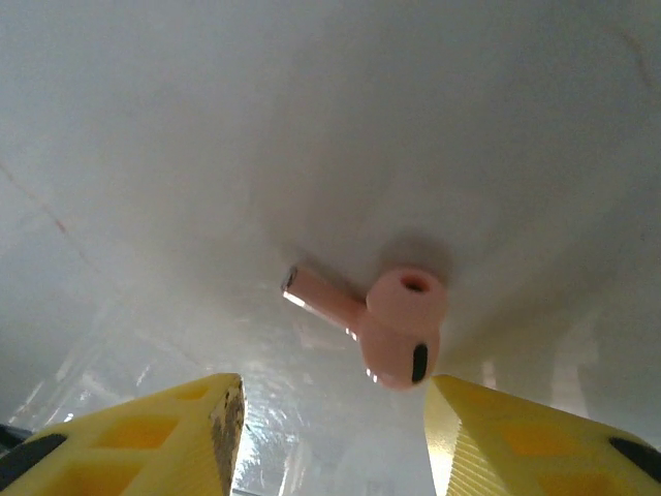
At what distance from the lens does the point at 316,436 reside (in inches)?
5.54

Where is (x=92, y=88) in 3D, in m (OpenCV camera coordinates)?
(-0.038, -0.026, 0.064)

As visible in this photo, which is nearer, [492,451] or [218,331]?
[492,451]

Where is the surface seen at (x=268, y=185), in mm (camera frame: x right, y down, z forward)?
(-10, -10, 68)

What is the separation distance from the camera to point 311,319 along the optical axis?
0.298 feet

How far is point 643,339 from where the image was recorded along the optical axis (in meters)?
0.067

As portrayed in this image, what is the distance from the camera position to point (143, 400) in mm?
75

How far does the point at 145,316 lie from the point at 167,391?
0.043 metres

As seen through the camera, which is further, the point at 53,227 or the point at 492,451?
the point at 53,227

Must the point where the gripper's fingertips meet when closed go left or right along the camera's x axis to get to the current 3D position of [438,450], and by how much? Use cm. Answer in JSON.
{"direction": "right", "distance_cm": 2.1}

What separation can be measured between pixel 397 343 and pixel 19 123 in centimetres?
8.0

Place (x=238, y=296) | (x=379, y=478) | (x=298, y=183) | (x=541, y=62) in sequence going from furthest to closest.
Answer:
(x=379, y=478) → (x=238, y=296) → (x=298, y=183) → (x=541, y=62)

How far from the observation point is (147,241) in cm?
8.9

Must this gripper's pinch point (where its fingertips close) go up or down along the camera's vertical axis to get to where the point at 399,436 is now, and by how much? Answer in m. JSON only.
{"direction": "down", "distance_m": 0.023}

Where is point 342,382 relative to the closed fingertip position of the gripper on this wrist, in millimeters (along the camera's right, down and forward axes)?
(2, 2, 13)

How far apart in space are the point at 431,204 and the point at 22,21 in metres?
0.067

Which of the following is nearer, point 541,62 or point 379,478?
point 541,62

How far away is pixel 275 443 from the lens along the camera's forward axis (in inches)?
6.27

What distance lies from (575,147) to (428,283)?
0.030 meters

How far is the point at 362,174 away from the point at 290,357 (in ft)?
0.202

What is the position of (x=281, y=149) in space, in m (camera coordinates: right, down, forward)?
(-0.007, -0.015, 0.062)

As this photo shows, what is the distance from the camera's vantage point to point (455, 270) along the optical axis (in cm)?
6.9

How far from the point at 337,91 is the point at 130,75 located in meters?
0.032

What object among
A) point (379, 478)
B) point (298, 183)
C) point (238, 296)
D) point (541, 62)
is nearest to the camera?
point (541, 62)

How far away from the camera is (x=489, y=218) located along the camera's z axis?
0.060 m

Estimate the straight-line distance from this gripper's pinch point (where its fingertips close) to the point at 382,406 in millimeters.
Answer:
22

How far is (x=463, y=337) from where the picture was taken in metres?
0.080
